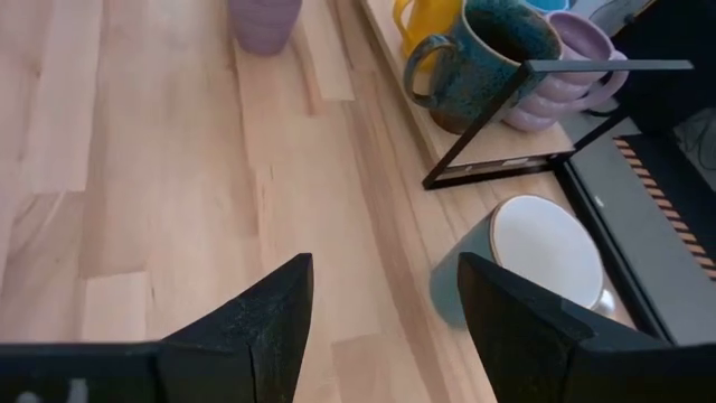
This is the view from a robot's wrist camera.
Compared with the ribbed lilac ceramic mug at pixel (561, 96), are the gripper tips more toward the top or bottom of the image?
bottom
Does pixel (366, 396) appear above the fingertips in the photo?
no
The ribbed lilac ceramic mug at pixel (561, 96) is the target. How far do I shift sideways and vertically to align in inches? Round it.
8 inches to the right / 1 inch up
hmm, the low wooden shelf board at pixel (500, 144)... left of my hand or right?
right
